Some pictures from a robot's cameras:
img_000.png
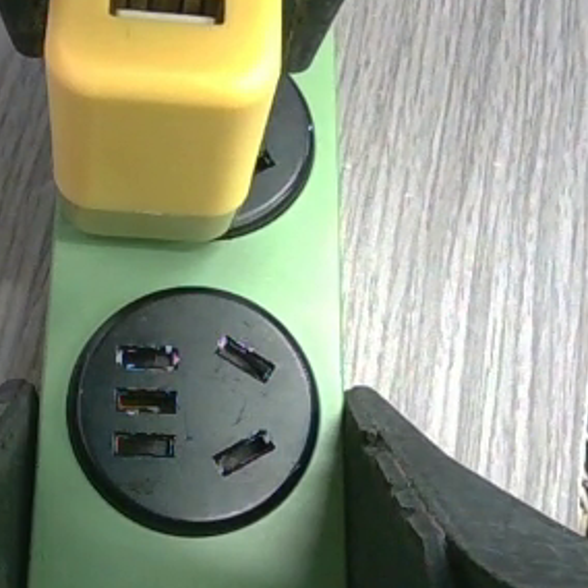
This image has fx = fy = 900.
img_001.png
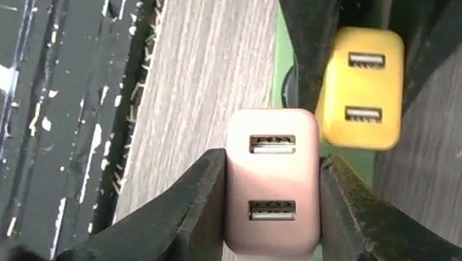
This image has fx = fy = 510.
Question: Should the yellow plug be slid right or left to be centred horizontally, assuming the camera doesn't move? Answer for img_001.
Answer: left

